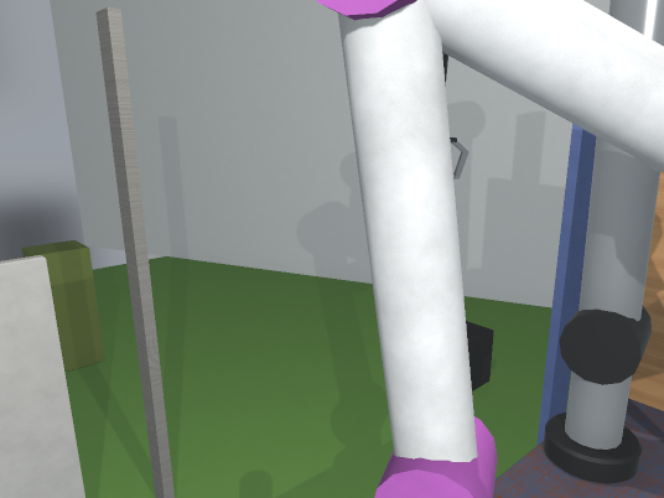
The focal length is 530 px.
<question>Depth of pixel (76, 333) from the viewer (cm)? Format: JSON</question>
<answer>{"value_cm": 267.6}</answer>
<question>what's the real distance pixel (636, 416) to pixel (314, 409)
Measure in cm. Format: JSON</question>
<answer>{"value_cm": 166.2}</answer>
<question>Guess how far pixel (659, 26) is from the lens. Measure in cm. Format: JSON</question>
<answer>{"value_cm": 54.0}</answer>
